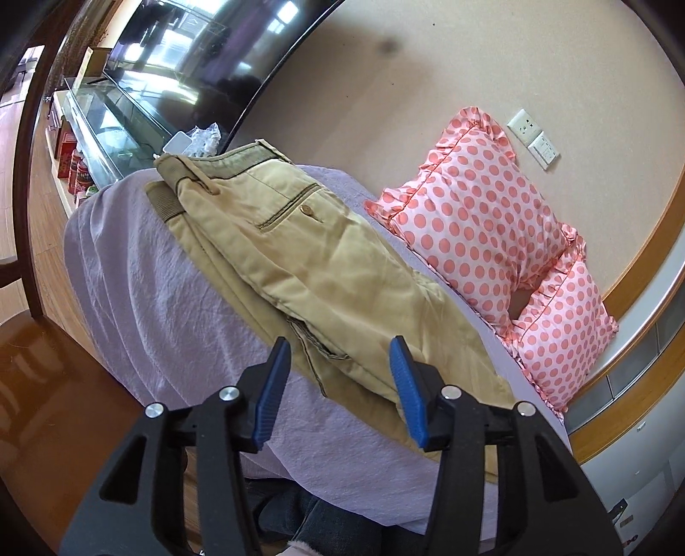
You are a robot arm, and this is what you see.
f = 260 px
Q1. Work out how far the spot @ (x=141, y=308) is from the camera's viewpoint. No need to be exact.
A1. roughly 16 cm

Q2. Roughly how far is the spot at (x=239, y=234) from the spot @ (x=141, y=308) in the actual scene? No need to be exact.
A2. roughly 11 cm

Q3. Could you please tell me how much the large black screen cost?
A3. Sorry, the photo can't tell me that.

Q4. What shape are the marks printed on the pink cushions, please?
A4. They are round, like polka dots.

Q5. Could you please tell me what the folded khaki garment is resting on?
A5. It is resting on a surface covered with a plain lavender-grey cloth.

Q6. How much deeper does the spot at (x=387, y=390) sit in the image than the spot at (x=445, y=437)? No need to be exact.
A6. roughly 8 cm

